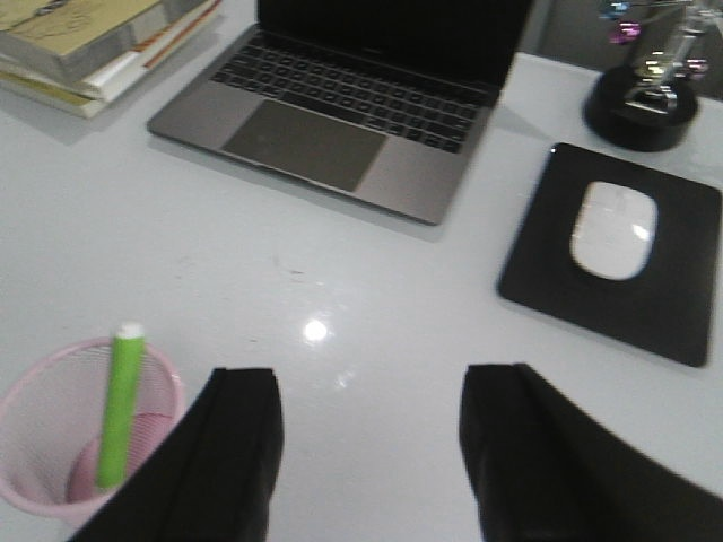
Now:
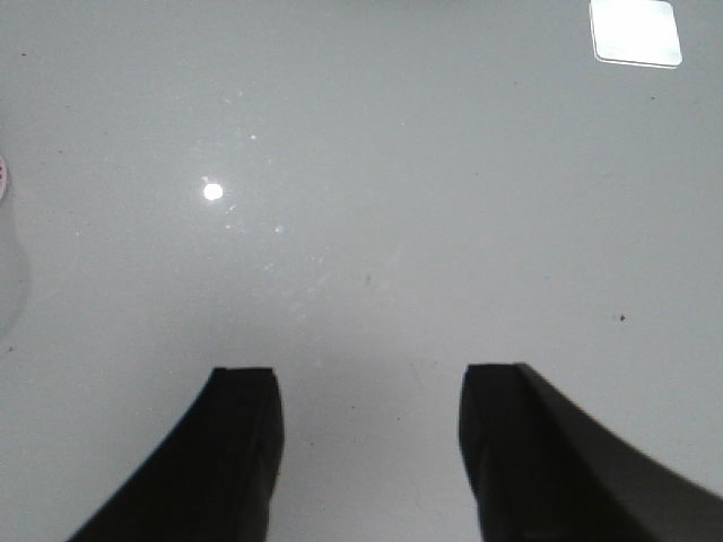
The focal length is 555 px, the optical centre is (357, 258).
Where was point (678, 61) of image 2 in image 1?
out of view
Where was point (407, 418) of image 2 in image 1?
out of view
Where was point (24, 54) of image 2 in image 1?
[256, 336]
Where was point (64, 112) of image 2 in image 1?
hidden
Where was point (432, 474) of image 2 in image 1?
out of view
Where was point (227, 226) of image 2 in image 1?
out of view
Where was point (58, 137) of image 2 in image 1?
hidden
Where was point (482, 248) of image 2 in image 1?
out of view
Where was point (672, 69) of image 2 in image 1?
out of view
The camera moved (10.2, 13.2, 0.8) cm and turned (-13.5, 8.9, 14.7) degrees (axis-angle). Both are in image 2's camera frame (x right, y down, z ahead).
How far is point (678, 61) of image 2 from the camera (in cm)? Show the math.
Match in image 1: out of view, so can't triangulate
Depth by eye ≈ 41.8 cm
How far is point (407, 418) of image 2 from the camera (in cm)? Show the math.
Match in image 1: out of view, so can't triangulate
Depth by eye ≈ 30.1 cm
